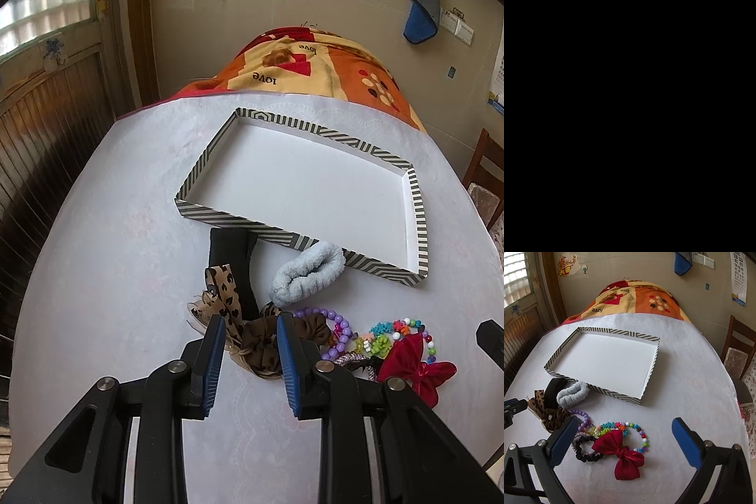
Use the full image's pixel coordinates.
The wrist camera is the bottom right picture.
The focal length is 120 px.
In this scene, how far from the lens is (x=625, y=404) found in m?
0.274

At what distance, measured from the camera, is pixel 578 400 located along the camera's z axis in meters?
0.248

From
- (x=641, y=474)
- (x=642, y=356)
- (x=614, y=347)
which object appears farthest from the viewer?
(x=614, y=347)

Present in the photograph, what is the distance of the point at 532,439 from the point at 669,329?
0.602 meters

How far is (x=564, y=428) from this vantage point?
0.082 meters

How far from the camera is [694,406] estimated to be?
0.884 ft

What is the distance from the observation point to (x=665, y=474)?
0.172m

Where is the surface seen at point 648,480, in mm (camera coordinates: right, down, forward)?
(40, 198, 165)

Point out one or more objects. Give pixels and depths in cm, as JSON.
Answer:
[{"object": "bow", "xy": [623, 453], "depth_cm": 18.0}]

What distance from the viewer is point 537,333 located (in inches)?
21.34

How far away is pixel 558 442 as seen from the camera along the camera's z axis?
65 mm

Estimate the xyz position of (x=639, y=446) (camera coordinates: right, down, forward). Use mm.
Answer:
(21, 138, 213)

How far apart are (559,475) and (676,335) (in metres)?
0.586

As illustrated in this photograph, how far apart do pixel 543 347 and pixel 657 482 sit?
662 millimetres

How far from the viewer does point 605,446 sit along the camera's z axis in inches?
7.42

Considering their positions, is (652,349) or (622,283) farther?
(622,283)

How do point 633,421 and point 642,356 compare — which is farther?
point 642,356

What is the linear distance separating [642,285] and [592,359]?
558 mm
